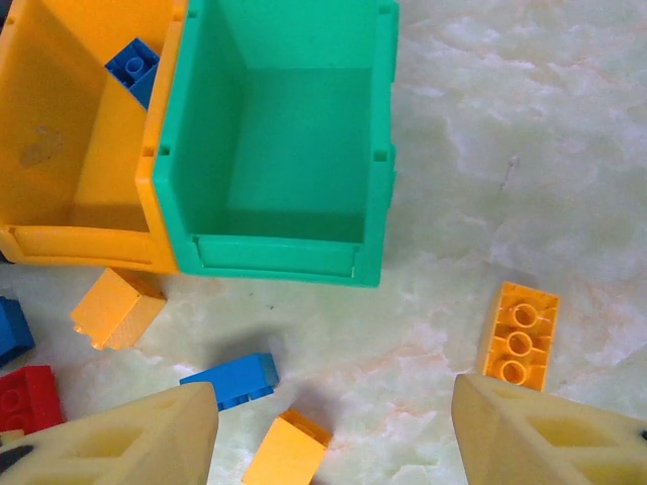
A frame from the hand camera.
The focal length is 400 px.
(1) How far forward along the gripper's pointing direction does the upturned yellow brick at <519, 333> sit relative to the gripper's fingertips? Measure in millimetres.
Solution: Close to 107 mm.
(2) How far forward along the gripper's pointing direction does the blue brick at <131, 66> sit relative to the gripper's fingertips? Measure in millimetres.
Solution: Close to 232 mm.
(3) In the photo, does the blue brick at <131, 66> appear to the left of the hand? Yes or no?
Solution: Yes
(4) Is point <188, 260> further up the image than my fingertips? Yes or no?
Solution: Yes.
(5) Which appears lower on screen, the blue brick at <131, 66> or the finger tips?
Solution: The finger tips are lower in the frame.
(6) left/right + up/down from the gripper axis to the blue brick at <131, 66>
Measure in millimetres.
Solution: In the gripper's own frame, pointing the fingers straight at the blue brick at <131, 66> calls for a shift of 139 mm to the left and 70 mm up.
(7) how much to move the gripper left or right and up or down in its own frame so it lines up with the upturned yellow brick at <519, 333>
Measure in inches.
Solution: It's 4.1 in to the right and 2.5 in down.
